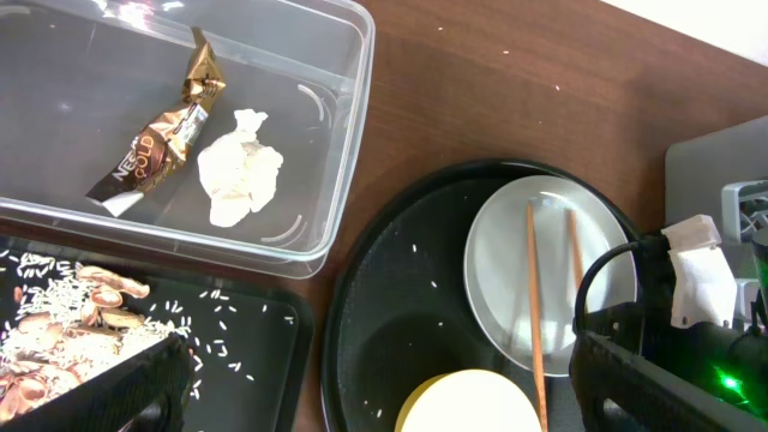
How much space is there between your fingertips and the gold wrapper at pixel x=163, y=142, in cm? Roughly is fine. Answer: 27 cm
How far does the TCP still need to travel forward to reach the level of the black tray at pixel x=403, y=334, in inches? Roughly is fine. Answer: 7 in
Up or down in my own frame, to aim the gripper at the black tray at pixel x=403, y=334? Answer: down
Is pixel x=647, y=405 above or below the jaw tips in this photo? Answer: below
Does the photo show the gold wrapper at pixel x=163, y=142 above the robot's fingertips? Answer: yes
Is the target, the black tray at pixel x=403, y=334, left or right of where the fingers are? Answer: right
